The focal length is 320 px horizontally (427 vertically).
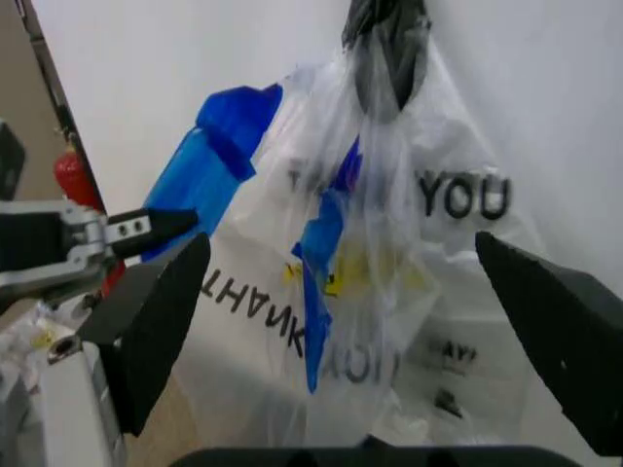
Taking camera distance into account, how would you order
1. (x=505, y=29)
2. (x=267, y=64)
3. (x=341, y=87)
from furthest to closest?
(x=267, y=64) > (x=341, y=87) > (x=505, y=29)

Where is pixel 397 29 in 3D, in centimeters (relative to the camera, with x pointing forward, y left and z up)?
(29.5, -8.3, 14.5)

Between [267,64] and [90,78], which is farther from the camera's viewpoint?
[90,78]

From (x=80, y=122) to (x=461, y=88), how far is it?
0.801 metres

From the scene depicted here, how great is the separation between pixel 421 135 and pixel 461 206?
0.213ft

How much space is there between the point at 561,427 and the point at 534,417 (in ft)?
0.087

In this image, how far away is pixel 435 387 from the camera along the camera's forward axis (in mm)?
378

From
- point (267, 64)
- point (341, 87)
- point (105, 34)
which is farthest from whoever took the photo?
point (105, 34)

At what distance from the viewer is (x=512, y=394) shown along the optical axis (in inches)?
13.16

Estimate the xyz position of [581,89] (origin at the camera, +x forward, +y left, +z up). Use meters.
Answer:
(0.273, -0.237, 0.096)

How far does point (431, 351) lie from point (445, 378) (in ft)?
0.100

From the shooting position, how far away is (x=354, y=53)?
32.3 centimetres

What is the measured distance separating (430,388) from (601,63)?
0.291 m

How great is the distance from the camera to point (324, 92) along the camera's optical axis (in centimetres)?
35.7

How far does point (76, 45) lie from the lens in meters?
0.617

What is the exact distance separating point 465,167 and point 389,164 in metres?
0.071

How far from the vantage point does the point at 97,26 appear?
564 millimetres

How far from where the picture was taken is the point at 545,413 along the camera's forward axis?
389 mm

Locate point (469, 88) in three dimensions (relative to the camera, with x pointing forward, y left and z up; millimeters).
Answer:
(313, -160, 110)

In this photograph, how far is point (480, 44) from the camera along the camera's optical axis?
11.73 inches

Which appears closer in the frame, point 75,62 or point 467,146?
point 467,146

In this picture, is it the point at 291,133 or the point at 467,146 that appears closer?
the point at 467,146

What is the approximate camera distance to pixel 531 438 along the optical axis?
16.08 inches
